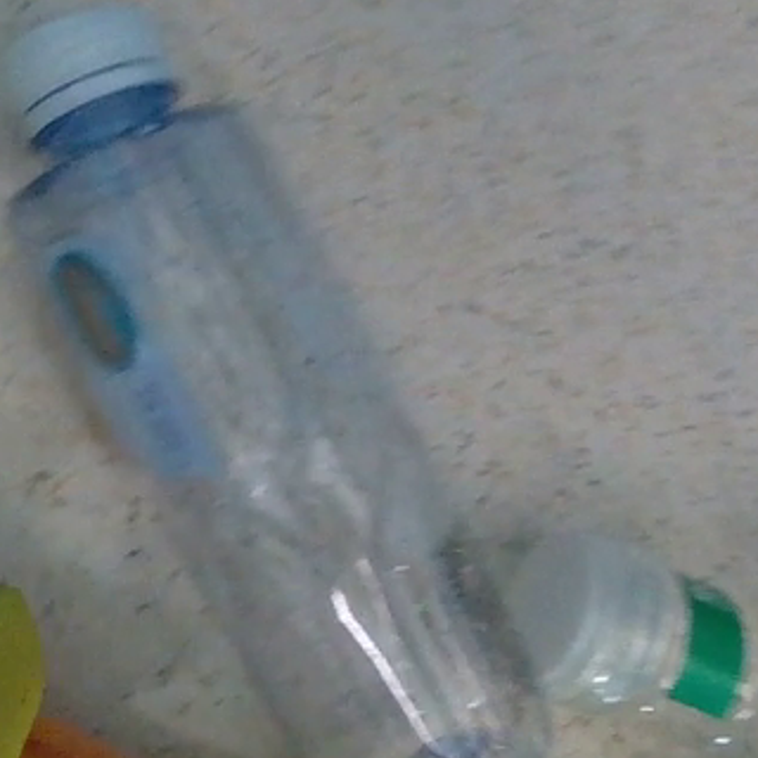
If you cut the picture in two and binned the half without the blue-labelled bottle at (226, 361), which half, left or right, did you bin?

Right

Sweeping a ruler's edge bottom-to-top across the picture, which object does it meet first, the white cap at (93, 53) or the blue-labelled bottle at (226, 361)?

The blue-labelled bottle

With the origin at the blue-labelled bottle at (226, 361) and x increasing to the left in the image, is the white cap at (93, 53)'s x coordinate negative or positive?

Positive

Imagine arms parked at each side of the frame. Which arm, right or left, would need to stretch less to reach the white cap at (93, 53)?

Left

